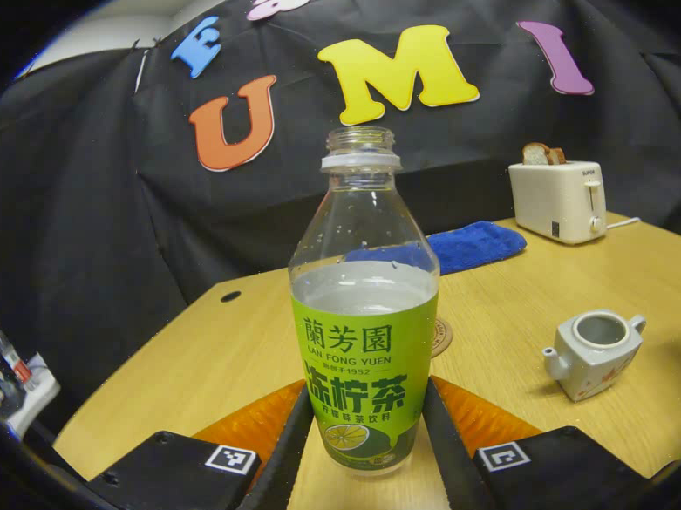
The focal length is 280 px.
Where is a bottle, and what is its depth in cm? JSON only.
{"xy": [362, 270], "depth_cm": 9.2}
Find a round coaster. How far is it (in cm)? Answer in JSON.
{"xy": [444, 331], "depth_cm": 27.5}
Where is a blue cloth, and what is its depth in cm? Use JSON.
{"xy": [479, 244], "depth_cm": 44.7}
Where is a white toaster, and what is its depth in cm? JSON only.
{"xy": [556, 189], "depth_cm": 35.2}
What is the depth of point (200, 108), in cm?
56.6
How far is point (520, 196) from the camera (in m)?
0.474
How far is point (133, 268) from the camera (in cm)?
60.2
